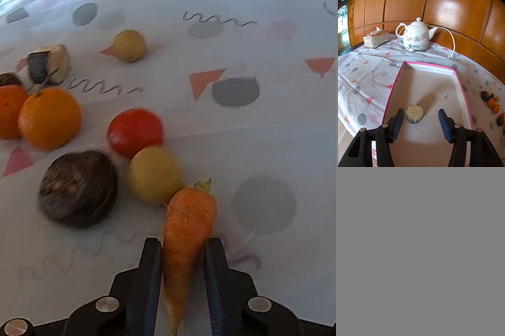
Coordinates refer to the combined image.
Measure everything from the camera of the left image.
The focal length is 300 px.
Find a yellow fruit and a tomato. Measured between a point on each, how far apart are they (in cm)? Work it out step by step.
Yellow fruit: at (153, 174), depth: about 13.5 cm
Tomato: at (136, 132), depth: about 14.8 cm
Offset in the image plane: about 2.3 cm
Depth offset = 14.8 - 13.5 = 1.3 cm
Straight-line distance = sqrt(offset in the image plane^2 + depth offset^2) = sqrt(2.3^2 + 1.3^2) = 2.6 cm
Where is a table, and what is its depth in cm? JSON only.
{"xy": [335, 129], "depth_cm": 15.1}
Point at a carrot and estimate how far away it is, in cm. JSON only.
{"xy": [186, 241], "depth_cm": 11.4}
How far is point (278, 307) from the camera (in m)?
0.07
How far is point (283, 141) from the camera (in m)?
0.15
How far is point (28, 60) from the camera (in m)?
0.20
